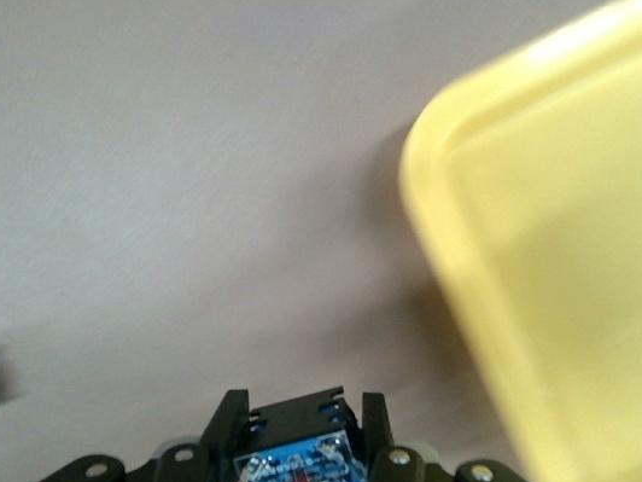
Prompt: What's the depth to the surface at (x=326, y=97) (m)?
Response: ~0.213 metres

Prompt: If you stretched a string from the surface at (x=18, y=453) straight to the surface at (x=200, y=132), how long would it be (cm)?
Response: ~19.2 centimetres

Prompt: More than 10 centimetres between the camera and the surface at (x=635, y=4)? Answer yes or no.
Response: Yes

